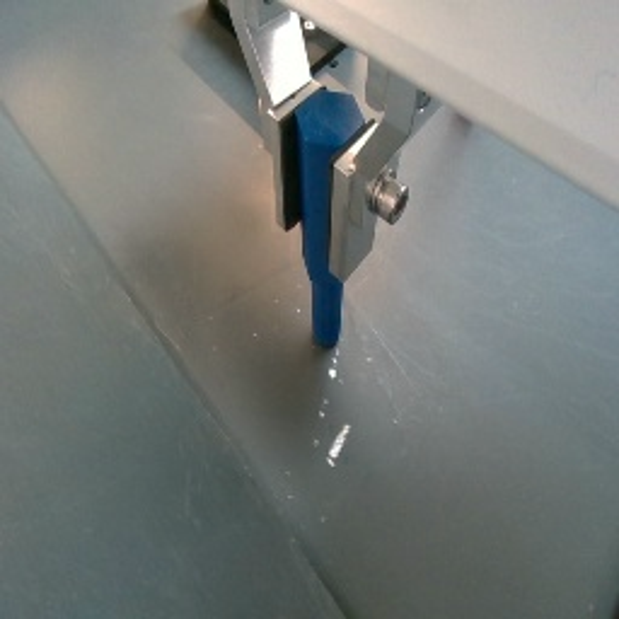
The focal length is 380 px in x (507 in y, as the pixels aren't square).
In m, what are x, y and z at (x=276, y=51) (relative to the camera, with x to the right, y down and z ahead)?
(-0.009, -0.064, 0.124)

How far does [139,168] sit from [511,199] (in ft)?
0.81

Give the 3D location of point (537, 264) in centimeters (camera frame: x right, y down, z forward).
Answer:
(14.0, -2.0, 22.3)

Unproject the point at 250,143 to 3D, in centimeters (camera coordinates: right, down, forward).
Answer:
(-3.6, -8.6, 26.2)

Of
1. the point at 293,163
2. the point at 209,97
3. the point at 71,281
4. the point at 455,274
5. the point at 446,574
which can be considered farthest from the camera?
the point at 209,97

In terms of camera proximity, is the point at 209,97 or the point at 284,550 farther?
the point at 209,97

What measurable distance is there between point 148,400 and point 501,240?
210 mm

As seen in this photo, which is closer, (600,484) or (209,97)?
(600,484)

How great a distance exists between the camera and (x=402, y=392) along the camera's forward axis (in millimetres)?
194

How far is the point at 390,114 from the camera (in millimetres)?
109

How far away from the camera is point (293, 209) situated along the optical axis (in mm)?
153

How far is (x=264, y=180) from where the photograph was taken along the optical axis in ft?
0.82

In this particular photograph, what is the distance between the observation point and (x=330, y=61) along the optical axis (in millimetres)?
296

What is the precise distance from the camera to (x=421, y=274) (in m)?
0.22

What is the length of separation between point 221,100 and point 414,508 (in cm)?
24.2

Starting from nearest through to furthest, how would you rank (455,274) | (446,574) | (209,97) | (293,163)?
(293,163), (446,574), (455,274), (209,97)

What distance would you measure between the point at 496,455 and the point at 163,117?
0.878ft

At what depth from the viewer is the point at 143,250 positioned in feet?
0.75

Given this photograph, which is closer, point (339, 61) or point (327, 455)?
point (327, 455)

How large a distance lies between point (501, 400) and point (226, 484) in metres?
0.14

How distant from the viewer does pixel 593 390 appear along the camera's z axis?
0.19 metres

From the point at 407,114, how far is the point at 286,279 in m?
0.12

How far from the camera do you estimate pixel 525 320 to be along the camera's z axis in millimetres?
209
